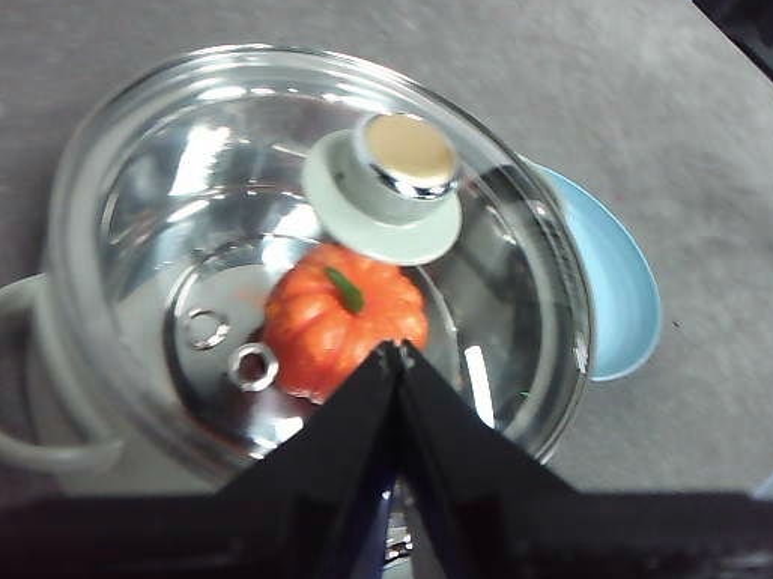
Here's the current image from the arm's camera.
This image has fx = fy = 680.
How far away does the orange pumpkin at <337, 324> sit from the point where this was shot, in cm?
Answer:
Around 31.6 cm
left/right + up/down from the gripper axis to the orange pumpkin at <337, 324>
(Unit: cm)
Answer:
Left by 2.7 cm and down by 8.2 cm
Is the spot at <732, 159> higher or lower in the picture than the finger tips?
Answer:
Higher
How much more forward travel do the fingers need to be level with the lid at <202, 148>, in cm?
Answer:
Around 21.9 cm
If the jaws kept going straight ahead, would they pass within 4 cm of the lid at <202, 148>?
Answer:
No
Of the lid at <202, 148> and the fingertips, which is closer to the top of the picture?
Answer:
The lid at <202, 148>
